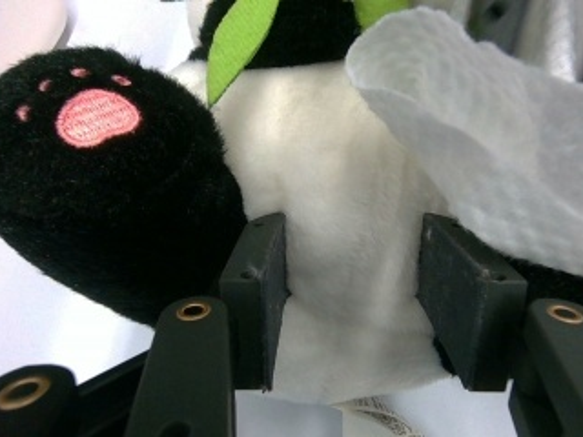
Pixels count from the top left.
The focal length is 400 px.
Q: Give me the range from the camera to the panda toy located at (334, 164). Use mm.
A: 106 millimeters
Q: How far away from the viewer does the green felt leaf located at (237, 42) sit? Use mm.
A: 97 millimeters
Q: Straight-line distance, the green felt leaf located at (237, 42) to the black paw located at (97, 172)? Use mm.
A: 46 millimeters
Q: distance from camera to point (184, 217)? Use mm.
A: 92 millimeters
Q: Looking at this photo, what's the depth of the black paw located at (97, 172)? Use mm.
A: 78 millimeters
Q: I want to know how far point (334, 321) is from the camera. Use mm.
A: 101 millimeters
